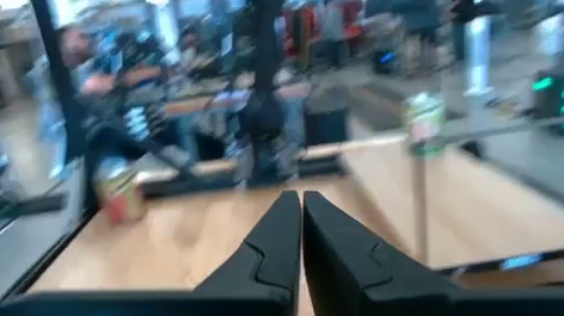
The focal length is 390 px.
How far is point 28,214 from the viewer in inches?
31.89

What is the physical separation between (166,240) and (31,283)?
0.658ft

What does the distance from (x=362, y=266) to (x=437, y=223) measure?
1.476 feet

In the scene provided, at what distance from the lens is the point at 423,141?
2.274ft

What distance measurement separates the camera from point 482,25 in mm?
4479

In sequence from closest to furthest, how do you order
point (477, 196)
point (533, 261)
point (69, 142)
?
point (533, 261) → point (477, 196) → point (69, 142)

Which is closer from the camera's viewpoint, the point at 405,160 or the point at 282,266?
the point at 282,266

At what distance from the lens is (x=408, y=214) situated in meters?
0.513

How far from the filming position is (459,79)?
4.801 m

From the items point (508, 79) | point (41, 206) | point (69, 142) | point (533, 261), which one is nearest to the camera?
point (533, 261)

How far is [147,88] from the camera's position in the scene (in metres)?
2.315

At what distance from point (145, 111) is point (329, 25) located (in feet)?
10.574

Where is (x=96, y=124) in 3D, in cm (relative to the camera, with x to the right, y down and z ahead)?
(-37.9, -6.8, 77.0)

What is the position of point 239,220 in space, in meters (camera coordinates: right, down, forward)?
(-0.073, 0.105, 0.663)

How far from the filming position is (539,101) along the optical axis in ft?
11.626

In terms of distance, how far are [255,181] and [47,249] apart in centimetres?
39.0

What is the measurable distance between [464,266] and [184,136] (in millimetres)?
1857

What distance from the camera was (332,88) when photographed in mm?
4900

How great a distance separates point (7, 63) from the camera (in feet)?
10.563

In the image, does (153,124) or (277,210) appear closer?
(277,210)

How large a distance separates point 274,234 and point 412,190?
0.537m

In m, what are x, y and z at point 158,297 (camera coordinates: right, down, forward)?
(-0.011, 0.012, 0.034)

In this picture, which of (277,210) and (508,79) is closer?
(277,210)
